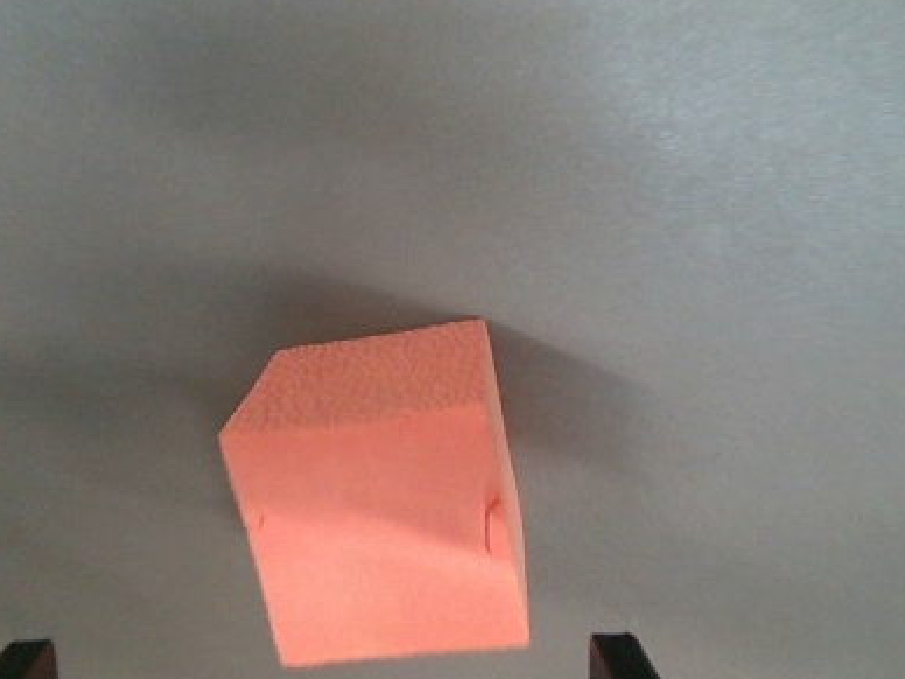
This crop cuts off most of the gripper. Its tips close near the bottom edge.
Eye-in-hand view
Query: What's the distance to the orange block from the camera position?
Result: around 19.1 cm
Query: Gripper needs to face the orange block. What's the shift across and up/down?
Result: right by 0.7 cm, then up by 3.0 cm
